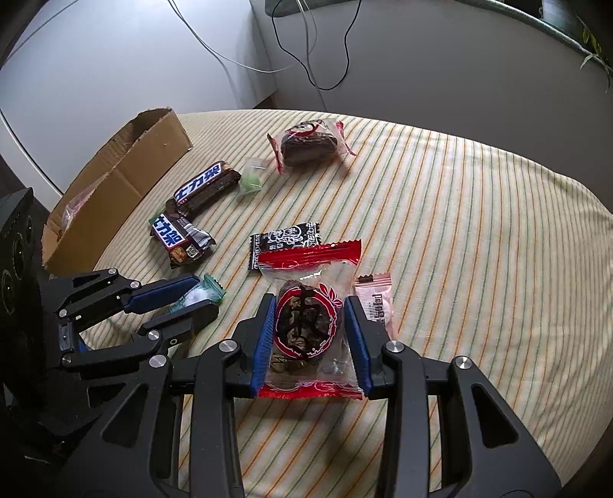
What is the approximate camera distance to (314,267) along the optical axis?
12.1cm

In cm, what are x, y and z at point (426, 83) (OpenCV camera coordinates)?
(26.4, -35.3, 39.0)

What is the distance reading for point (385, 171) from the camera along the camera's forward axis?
0.184 meters

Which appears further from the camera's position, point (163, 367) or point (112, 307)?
point (112, 307)

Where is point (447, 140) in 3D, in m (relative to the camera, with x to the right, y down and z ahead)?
(0.140, -0.103, 0.192)

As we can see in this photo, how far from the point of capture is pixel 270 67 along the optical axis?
556mm

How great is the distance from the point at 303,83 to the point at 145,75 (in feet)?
1.375

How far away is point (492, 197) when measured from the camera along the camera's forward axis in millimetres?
148

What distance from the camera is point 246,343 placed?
0.081 m

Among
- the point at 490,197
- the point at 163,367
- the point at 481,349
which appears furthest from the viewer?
the point at 490,197

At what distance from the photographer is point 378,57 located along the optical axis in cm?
39.5

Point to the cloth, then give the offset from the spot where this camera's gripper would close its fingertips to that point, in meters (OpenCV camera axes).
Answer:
(479,215), offset (0.129, -0.057, 0.015)

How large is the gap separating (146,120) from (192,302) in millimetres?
349

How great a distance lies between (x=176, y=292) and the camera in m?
0.146

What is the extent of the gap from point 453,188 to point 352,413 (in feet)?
0.573

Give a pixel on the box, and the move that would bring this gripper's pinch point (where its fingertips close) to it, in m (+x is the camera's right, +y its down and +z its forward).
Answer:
(115, 184), offset (-0.219, -0.102, 0.067)

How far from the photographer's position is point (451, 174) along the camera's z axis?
0.169 metres

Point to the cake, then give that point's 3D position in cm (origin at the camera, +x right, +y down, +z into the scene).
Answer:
[308,326], at (0.1, 3.8, 10.3)

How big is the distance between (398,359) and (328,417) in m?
0.066

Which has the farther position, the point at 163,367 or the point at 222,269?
the point at 222,269
